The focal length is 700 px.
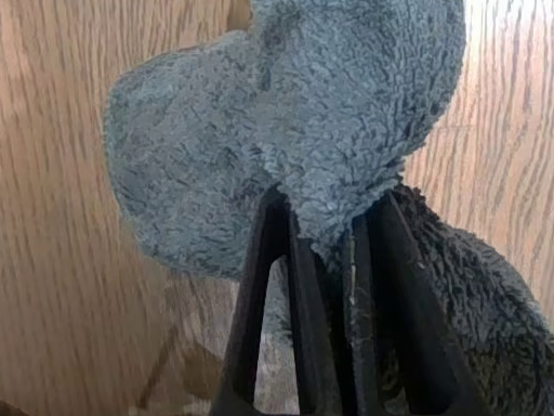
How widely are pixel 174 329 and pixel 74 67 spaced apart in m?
0.205

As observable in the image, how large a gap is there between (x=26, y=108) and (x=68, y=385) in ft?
0.727

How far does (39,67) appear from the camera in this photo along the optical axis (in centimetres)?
44.7

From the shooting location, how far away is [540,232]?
0.498 meters

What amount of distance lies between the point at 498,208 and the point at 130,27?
27.8cm

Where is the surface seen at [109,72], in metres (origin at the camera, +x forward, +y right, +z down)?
(0.449, -0.109, -0.088)

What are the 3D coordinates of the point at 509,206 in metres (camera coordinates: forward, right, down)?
(0.491, 0.162, -0.002)

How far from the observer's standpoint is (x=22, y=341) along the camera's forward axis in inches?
20.75

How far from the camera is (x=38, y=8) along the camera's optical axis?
1.420ft

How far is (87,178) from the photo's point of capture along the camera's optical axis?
0.477 m

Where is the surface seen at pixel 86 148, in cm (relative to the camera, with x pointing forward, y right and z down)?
(46.9, -13.0, -4.1)

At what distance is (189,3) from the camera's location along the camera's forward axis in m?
0.434

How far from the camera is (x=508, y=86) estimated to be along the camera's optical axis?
458 mm

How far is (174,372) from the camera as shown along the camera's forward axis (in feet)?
1.770

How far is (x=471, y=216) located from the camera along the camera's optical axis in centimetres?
49.4
